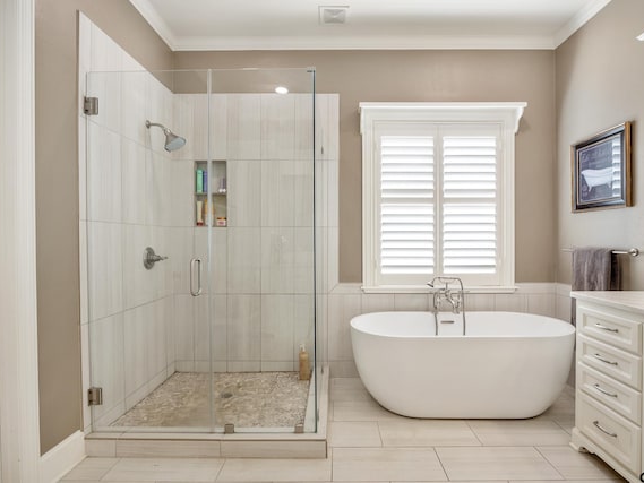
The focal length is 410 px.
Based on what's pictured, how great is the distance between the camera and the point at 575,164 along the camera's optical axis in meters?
2.93

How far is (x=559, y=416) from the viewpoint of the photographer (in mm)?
2570

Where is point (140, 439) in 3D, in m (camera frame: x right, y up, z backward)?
(-0.95, -1.04, -2.18)

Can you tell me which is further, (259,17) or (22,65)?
(259,17)

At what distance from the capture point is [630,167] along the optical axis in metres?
2.38

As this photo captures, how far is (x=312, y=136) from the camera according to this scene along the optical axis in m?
2.33

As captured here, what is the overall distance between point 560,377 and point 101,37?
131 inches

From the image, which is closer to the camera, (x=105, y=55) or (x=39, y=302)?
(x=39, y=302)

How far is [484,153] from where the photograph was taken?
3.24 m

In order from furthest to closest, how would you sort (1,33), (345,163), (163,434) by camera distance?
1. (345,163)
2. (163,434)
3. (1,33)

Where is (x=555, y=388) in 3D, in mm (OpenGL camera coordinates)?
(1424, -898, -2465)

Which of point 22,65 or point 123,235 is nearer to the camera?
point 22,65

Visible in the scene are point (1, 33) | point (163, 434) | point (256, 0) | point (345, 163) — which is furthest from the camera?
point (345, 163)

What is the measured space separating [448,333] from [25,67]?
9.88 feet

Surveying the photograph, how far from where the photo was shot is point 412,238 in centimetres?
327

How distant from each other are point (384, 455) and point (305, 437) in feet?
1.41

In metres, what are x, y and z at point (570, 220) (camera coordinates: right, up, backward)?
(1.87, 0.16, -3.02)

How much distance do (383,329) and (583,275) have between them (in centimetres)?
141

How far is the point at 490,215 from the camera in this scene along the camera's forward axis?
326 centimetres

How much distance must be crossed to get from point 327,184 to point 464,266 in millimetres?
1282

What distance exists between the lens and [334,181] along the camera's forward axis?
3293 millimetres

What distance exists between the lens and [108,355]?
2.30 m

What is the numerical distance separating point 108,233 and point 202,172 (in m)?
0.63
